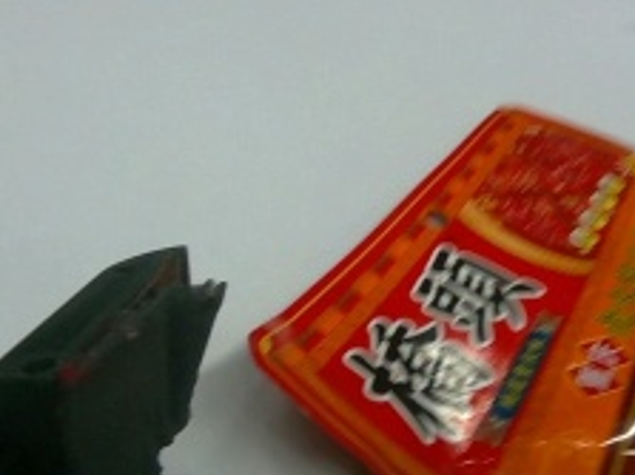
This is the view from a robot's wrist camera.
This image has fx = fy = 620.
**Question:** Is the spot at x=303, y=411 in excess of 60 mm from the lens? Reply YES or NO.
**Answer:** YES

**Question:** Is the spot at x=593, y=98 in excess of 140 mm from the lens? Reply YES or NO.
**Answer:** YES

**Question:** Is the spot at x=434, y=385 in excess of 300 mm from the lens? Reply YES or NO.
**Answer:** NO

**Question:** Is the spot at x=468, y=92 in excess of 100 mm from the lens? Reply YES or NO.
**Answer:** YES

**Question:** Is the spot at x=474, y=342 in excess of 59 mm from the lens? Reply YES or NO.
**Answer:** YES

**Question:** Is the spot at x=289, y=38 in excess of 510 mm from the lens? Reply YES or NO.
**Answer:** NO

